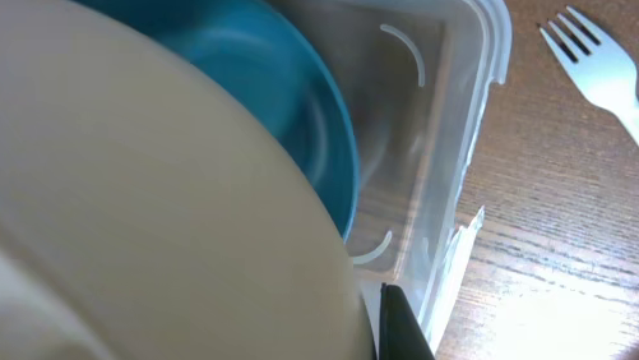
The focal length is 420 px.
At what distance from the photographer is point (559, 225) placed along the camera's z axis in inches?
8.96

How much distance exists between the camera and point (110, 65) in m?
0.07

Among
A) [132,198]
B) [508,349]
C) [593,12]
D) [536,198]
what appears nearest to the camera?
[132,198]

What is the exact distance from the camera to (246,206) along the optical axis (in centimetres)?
6.8

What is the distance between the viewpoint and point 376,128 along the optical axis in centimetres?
23.4

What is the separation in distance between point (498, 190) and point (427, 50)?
0.09m

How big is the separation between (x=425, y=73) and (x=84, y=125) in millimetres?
188

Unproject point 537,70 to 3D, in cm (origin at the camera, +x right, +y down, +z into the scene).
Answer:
(11.3, -5.6, 20.3)

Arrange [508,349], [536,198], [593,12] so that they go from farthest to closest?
[508,349] > [536,198] > [593,12]

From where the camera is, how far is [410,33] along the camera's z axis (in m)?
0.21

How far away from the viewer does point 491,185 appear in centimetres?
23.0

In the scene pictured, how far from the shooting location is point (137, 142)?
0.06m

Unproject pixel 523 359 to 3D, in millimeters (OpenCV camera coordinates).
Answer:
(132, 116, 263)

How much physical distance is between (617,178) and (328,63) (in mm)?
170

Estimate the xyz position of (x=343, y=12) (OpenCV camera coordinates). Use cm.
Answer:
(1.3, -9.0, 21.7)

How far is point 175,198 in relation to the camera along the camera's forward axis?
0.06m

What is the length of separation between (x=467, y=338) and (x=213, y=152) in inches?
9.98

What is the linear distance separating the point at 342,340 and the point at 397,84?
176mm

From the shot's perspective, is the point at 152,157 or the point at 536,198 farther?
the point at 536,198

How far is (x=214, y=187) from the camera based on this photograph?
0.07 m

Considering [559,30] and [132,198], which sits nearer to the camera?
[132,198]
